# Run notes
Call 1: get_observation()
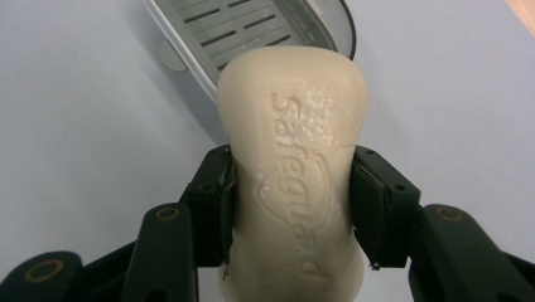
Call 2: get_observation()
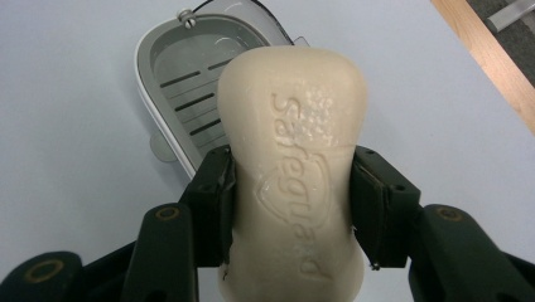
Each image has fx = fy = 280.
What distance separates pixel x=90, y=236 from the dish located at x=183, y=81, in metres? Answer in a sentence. The distance is about 0.116 meters.
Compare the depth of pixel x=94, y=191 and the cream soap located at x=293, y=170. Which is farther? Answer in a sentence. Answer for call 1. The more distant is pixel x=94, y=191.
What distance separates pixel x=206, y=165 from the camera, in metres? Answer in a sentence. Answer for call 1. It's 0.086 meters away.
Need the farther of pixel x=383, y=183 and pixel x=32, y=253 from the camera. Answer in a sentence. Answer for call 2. The more distant is pixel x=32, y=253.
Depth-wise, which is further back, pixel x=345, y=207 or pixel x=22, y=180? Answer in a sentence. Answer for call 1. Pixel x=22, y=180 is further.
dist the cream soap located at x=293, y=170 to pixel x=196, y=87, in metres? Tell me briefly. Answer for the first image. About 0.131 meters.
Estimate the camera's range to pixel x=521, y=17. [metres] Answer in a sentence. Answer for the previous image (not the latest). It's roughly 0.237 meters from the lens.
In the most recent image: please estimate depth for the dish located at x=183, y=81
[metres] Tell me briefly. 0.161 meters from the camera.
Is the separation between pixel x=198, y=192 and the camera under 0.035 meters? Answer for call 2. no
